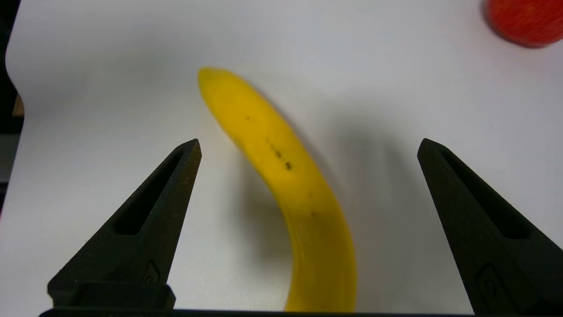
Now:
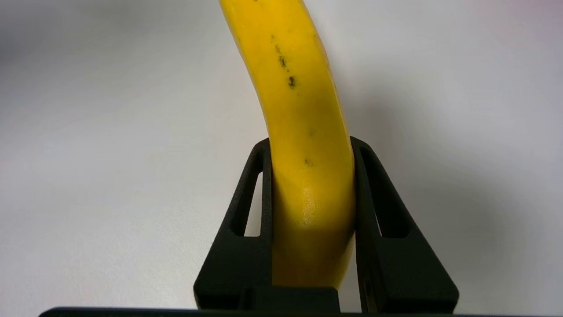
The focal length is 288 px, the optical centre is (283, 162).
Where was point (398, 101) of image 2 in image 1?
[399, 148]
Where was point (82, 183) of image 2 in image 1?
hidden
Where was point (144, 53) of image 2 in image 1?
[171, 109]
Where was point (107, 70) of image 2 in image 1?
[138, 124]
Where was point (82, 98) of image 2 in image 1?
[116, 150]
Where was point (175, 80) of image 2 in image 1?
[198, 132]
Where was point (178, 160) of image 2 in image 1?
[202, 206]
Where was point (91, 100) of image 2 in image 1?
[124, 152]
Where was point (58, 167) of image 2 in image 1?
[93, 215]
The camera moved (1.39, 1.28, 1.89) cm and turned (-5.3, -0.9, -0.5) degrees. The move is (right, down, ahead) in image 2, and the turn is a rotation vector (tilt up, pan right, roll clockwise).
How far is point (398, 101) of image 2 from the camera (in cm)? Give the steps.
Same point in image 1: (399, 148)
Lens distortion: small
With the camera's turn undone = (399, 148) rotated by (5.3, 0.9, 0.5) degrees = (406, 122)
Disparity in y = 122 - 101 = 21 px
Pixels from centre = 122 - 162 = -40 px
Depth = (focal length × move down - pixels from centre × move ahead) / disparity = (288 × 1.28 - (-40) × 1.89) / 21 = (368.64 - (-75.6)) / 21 = 444.24 / 21 = 21.2 cm
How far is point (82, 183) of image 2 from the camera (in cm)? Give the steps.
Same point in image 1: hidden, so can't triangulate
Depth ≈ 16.7 cm
